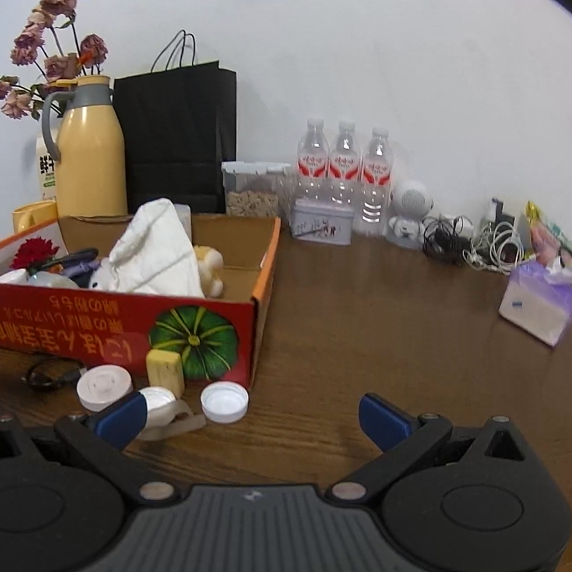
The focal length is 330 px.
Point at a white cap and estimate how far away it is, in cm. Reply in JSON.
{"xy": [225, 400], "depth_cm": 20.1}
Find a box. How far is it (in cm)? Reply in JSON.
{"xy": [90, 326], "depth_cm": 20.6}
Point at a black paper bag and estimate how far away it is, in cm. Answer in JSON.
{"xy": [176, 116], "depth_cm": 51.8}
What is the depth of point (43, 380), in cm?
20.9
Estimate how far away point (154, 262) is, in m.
0.251
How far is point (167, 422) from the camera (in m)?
0.187
